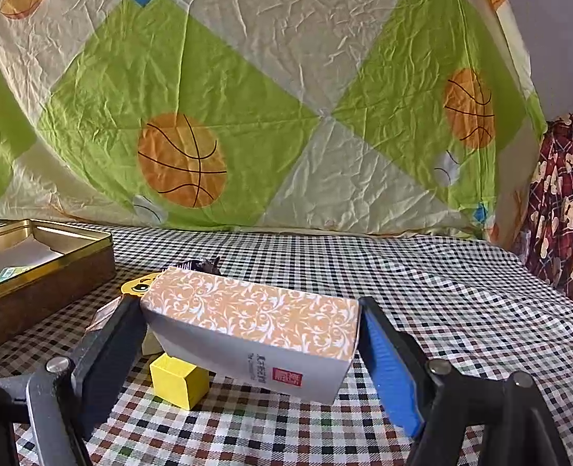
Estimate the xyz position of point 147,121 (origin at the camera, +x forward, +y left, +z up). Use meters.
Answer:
(0.470, 0.227, 0.184)

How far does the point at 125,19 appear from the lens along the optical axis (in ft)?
1.355

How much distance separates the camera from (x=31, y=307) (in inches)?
8.45

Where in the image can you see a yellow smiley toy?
(137, 288)

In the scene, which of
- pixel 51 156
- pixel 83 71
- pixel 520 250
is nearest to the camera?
pixel 83 71

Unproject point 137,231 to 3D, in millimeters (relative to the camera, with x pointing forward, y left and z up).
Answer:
(520, 261, 0)

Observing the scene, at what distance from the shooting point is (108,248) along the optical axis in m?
0.331

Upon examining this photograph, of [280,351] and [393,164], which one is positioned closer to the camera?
[280,351]

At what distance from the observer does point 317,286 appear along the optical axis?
372 millimetres

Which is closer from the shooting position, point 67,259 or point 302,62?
point 67,259

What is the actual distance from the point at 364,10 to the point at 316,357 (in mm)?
582

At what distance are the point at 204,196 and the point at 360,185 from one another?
26.7cm

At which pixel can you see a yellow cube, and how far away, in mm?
(179, 387), 168 mm

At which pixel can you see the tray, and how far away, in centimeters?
[26, 309], 20.8 centimeters

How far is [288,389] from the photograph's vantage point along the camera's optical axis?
0.369ft

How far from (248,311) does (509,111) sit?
734 mm

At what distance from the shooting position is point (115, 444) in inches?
5.18

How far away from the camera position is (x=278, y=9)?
445mm

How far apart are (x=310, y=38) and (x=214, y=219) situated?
13.91 inches

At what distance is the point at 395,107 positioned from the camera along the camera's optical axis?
1.670 ft
